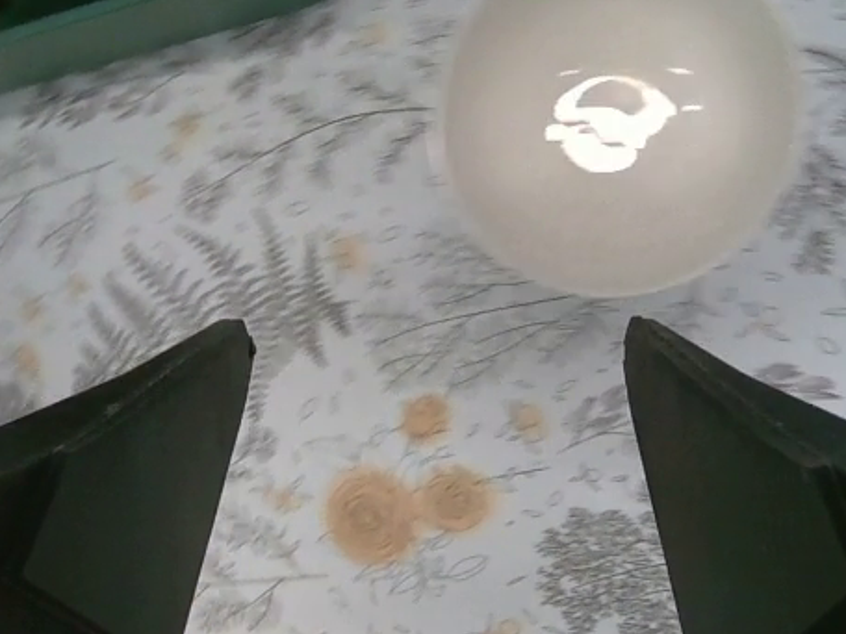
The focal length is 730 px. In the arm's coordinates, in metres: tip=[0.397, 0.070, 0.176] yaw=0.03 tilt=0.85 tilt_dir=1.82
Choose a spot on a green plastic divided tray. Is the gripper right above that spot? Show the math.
Green plastic divided tray: pixel (127, 23)
Spot straight below the gripper: (533, 269)
Offset right in the image ≈ -0.147 m
Offset up in the image ≈ 0.095 m
Image right, in the arm's axes = (cos(yaw), sin(yaw)) = (cos(0.03), sin(0.03)) = (1.000, 0.030)
Image up, in the arm's axes = (-sin(yaw), cos(yaw)) = (-0.030, 1.000)
Move = offset right × image right + offset up × image up = -0.147 × (1.000, 0.030) + 0.095 × (-0.030, 1.000) = (-0.150, 0.091) m
New position = tip + move = (0.397, 0.070) + (-0.150, 0.091) = (0.247, 0.161) m
Length of the move = √((-0.150)² + 0.091²) = 0.175 m
Lined up (within 0.02 m)? 0.175 ≥ 0.02, so no
